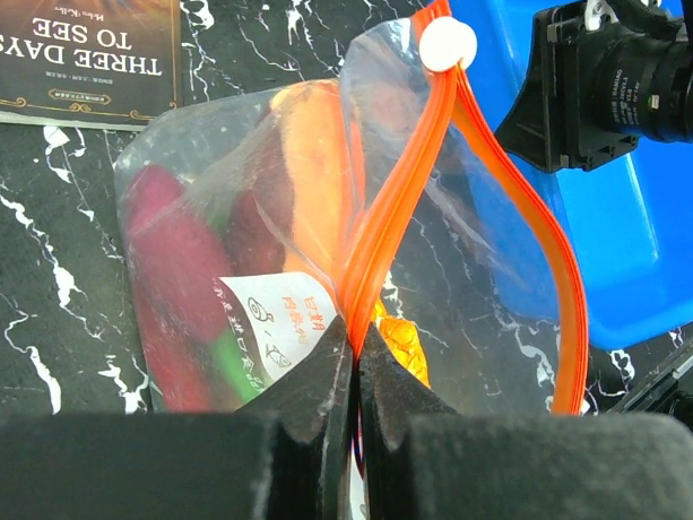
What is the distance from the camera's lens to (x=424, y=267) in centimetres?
45.4

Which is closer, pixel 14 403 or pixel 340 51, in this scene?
pixel 14 403

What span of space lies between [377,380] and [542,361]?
1.453 feet

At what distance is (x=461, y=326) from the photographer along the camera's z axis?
45.7 cm

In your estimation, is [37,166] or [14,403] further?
[37,166]

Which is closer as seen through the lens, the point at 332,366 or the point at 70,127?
the point at 332,366

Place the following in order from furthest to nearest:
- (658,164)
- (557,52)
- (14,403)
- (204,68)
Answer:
1. (658,164)
2. (204,68)
3. (14,403)
4. (557,52)

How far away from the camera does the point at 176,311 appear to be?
0.34 m

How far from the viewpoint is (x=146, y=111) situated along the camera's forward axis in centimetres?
37.7

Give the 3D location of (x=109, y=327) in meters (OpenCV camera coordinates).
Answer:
(-0.169, 0.048, 0.351)

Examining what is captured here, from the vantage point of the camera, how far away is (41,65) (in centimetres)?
35.1

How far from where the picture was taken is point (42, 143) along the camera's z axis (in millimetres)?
355

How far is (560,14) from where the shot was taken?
0.28 meters

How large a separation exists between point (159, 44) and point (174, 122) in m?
0.07

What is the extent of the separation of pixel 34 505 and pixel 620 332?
1.322 feet

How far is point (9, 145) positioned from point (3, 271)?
9.0 centimetres

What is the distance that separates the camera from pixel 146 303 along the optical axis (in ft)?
1.17

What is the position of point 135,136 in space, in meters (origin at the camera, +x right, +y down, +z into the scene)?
(-0.161, -0.094, 0.378)

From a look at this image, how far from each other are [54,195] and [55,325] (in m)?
0.09

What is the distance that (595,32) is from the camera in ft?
0.89

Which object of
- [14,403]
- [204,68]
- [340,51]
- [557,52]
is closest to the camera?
[557,52]

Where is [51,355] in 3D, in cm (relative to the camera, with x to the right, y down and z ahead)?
(-20.1, 6.5, 33.6)

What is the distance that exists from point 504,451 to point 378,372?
66mm
